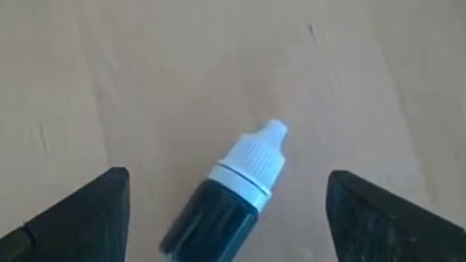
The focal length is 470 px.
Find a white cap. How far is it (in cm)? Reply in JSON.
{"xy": [248, 170], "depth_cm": 12.4}
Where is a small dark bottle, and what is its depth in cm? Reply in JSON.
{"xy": [215, 222], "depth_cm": 12.1}
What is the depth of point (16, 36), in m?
0.15
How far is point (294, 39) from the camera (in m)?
0.15
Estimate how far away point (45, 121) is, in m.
0.14
